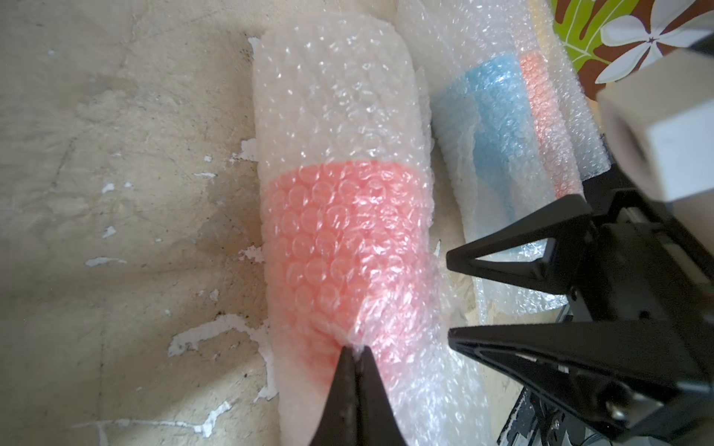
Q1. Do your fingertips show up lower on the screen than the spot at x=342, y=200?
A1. Yes.

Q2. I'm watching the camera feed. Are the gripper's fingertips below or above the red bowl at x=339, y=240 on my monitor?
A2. Below.

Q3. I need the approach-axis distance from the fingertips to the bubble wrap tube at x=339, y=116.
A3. 53 mm.

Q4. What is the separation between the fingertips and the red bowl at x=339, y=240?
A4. 44 mm.

